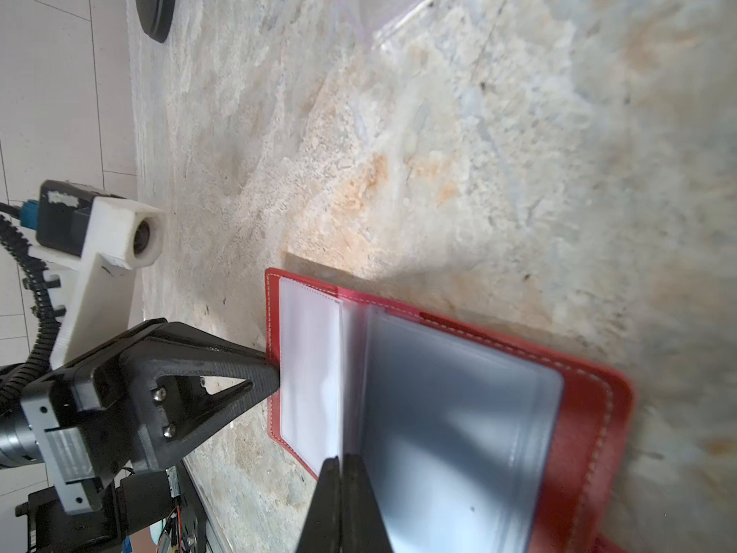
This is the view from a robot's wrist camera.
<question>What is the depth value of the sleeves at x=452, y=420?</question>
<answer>10.5cm</answer>
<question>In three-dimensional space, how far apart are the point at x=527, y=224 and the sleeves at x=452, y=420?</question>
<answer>6.3cm</answer>
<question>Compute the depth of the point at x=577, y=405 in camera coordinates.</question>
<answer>8.2cm</answer>
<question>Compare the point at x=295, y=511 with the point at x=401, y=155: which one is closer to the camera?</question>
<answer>The point at x=401, y=155</answer>
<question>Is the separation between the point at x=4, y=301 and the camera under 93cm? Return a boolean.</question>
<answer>True</answer>
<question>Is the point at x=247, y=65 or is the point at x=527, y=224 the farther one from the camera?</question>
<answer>The point at x=247, y=65</answer>
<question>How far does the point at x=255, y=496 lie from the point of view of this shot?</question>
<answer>23.1cm</answer>
